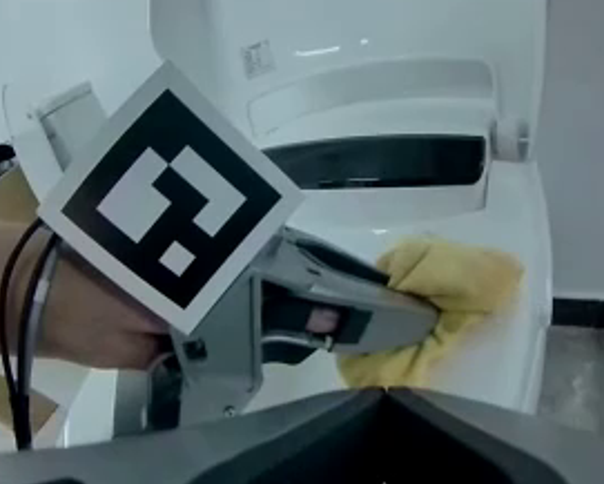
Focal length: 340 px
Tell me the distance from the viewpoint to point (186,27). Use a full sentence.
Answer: The depth of point (186,27) is 0.383 m.
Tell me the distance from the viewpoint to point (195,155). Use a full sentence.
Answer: The depth of point (195,155) is 0.103 m.
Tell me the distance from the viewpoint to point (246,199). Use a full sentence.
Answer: The depth of point (246,199) is 0.110 m.
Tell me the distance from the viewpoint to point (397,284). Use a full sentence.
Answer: The depth of point (397,284) is 0.195 m.
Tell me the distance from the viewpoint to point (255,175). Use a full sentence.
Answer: The depth of point (255,175) is 0.109 m.
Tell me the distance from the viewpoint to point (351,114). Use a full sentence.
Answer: The depth of point (351,114) is 0.348 m.
